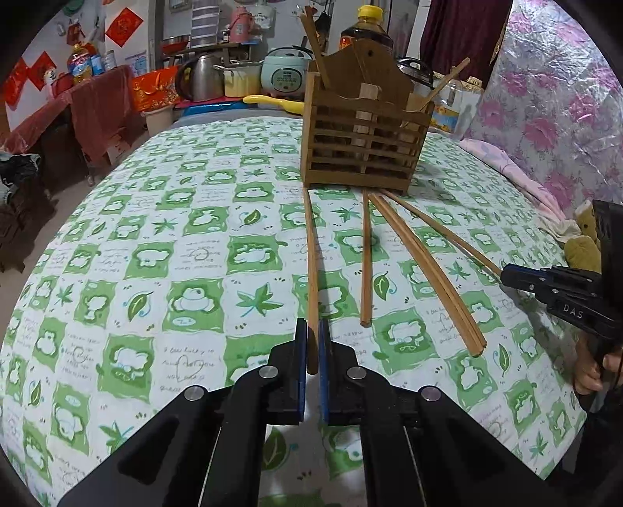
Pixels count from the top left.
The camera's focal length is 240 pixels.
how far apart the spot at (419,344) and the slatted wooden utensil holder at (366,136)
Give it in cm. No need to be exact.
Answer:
Best guess: 22 cm.
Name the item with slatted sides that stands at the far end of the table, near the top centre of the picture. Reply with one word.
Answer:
Basket
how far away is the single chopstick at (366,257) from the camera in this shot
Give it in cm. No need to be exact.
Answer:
Somewhere near 20 cm.
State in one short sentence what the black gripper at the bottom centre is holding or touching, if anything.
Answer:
The gripper's jaws are closing around the near end of a thin wooden stick.
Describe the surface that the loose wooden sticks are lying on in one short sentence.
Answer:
They are lying on a table covered with a green and white patterned tablecloth.
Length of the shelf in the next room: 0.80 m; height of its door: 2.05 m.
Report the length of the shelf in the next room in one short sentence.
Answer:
The shelf in the next room is 0.80 m long.
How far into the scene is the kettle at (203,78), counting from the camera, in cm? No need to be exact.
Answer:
I'd say 68 cm.
